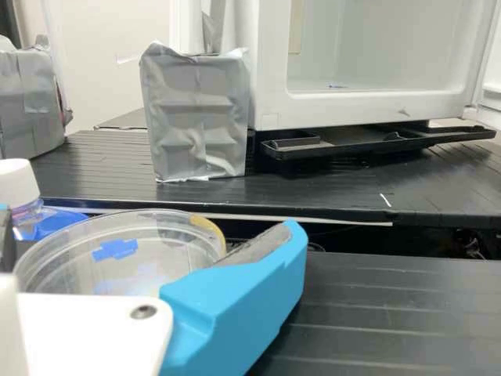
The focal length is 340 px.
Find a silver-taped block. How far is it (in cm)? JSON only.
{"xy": [195, 117], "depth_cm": 31.1}
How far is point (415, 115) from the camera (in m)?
0.431
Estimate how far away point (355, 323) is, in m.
0.148
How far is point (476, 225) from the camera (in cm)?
25.8
